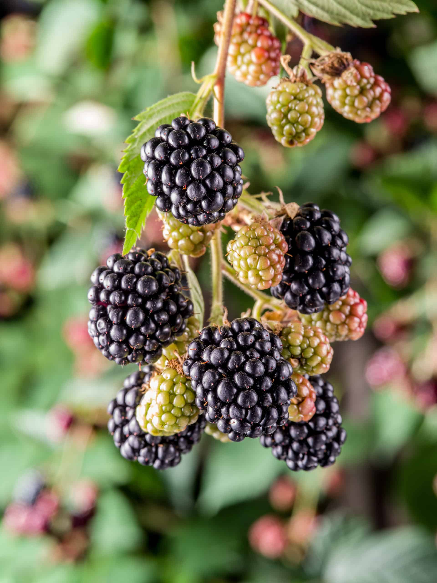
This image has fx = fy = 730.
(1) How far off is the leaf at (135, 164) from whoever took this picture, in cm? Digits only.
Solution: 14.7
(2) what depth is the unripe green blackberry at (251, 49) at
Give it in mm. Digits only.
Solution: 162
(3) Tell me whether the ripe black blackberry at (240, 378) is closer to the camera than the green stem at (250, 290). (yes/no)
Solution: Yes
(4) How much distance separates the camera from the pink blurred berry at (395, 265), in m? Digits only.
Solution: 0.303
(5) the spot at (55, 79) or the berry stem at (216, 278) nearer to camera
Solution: berry stem at (216, 278)
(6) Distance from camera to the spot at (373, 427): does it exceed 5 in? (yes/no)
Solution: Yes
